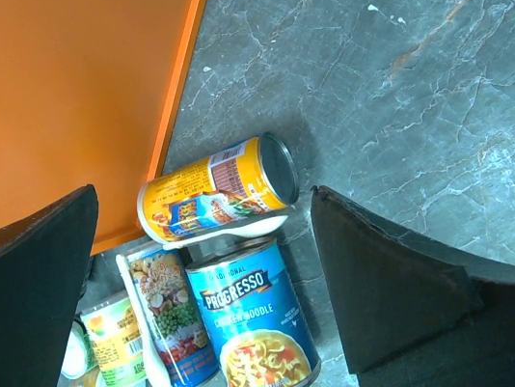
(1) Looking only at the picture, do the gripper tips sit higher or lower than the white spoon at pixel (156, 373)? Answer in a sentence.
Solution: The gripper tips are higher in the picture.
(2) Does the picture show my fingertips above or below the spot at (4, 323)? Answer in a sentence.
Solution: In the picture, the fingertips are above the spot at (4, 323).
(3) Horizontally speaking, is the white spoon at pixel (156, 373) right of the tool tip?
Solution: No.
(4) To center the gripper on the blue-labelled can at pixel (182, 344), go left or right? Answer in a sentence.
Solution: It's left for the blue-labelled can at pixel (182, 344).
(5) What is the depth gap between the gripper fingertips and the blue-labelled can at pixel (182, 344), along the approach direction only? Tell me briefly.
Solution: 0.6 cm ahead.
